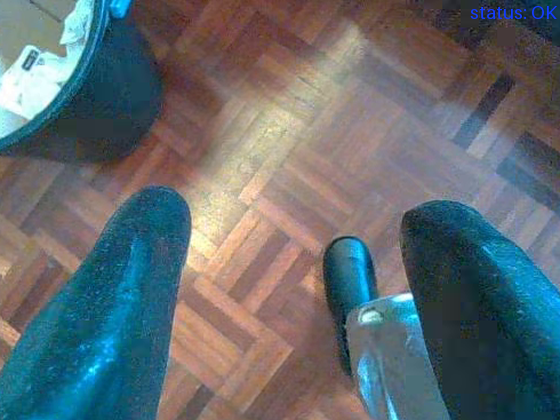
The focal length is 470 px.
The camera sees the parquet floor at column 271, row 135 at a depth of 68 centimeters.
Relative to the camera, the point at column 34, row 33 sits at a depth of 53 centimeters.
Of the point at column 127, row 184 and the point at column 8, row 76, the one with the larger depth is the point at column 127, row 184.
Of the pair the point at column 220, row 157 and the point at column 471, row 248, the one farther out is the point at column 220, row 157.
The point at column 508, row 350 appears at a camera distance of 6 centimeters.
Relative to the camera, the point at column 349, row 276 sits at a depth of 62 centimeters.
